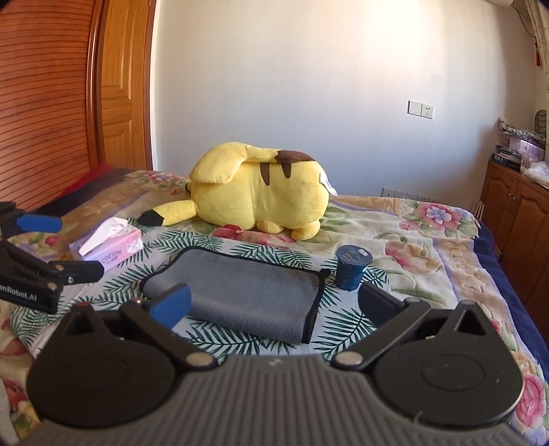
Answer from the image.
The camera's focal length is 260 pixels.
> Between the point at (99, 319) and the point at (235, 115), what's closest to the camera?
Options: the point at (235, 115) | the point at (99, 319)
the point at (99, 319)
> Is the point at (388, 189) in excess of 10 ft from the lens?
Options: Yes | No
No
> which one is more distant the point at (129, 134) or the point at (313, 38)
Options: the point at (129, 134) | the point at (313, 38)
the point at (129, 134)
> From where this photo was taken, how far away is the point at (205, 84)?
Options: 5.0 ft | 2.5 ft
5.0 ft
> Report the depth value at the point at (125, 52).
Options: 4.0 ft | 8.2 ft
4.0 ft
